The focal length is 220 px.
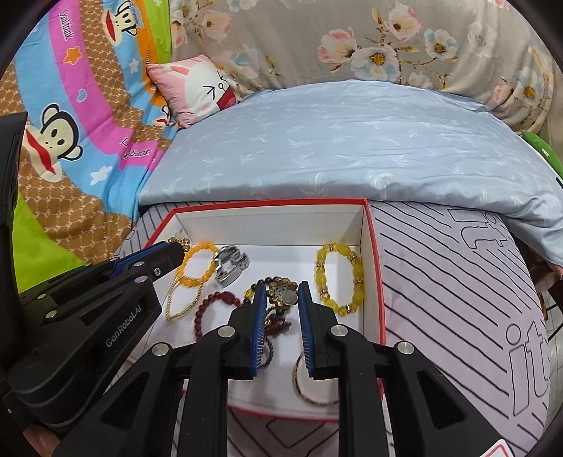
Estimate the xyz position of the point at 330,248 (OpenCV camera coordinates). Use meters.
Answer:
(0.052, 0.013, 0.236)

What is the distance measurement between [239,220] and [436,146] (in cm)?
39.5

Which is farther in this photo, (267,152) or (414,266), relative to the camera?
(267,152)

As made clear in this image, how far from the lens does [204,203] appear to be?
35.3cm

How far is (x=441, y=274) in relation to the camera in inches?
7.28

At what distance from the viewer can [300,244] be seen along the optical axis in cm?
25.1

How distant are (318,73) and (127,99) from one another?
784 millimetres

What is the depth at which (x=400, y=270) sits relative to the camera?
0.661 ft

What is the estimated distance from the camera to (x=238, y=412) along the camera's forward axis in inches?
5.29

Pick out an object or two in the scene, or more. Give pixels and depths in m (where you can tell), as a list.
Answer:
- thin gold chain [175,306]
- grey striped cover [457,281]: 0.173 m
- orange bead bracelet [197,260]
- dark red bead bracelet [208,309]
- gold bangle [312,390]
- yellow bead bracelet [355,277]

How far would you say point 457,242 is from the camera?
206 mm

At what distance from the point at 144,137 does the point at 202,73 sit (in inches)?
16.76

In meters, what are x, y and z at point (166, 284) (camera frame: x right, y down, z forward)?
(-0.141, 0.058, 0.236)

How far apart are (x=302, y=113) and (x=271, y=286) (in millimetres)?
567

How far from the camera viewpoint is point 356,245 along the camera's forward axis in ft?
0.770

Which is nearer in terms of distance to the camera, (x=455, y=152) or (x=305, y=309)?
(x=305, y=309)

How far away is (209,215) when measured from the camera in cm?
24.4

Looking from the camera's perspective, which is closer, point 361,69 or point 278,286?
point 278,286
